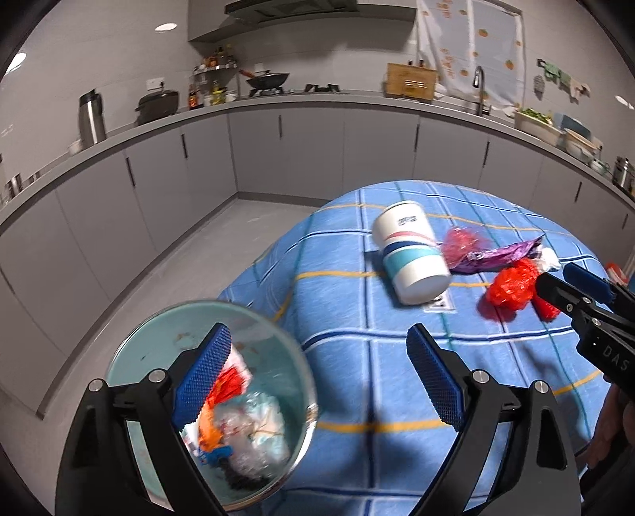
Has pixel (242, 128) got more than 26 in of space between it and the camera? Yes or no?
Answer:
yes
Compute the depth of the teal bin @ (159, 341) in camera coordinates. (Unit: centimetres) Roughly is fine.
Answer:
24 cm
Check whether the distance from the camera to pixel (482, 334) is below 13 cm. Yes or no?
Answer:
no
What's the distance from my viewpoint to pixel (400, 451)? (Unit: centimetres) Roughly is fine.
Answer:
12 cm
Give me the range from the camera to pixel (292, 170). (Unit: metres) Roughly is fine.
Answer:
1.57 m
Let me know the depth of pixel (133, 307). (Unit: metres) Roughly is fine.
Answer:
0.97 m
